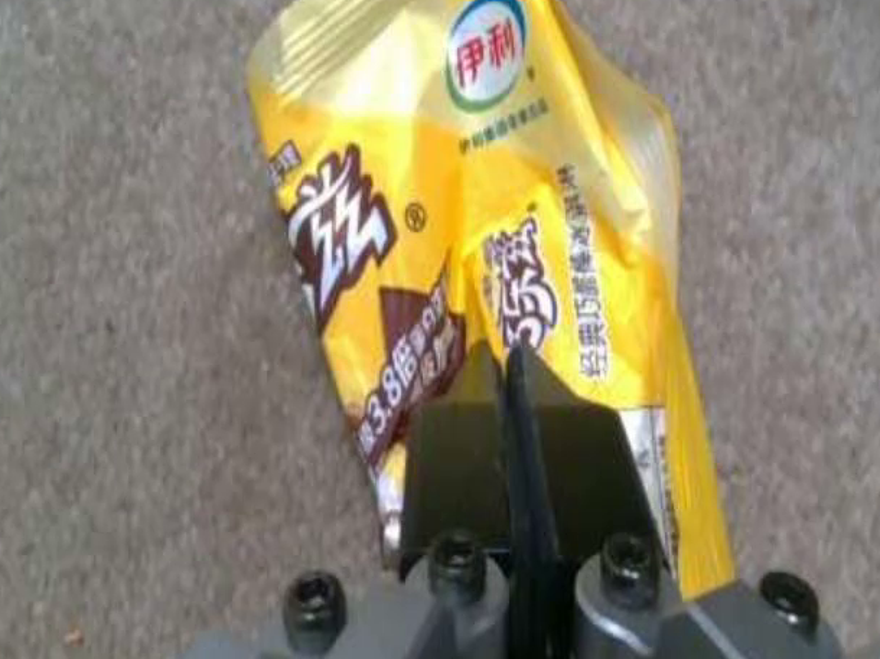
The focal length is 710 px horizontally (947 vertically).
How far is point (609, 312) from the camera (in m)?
0.146
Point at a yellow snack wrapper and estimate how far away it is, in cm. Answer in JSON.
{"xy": [475, 178], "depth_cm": 15.3}
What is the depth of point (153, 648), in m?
0.141
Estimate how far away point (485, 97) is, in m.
0.153
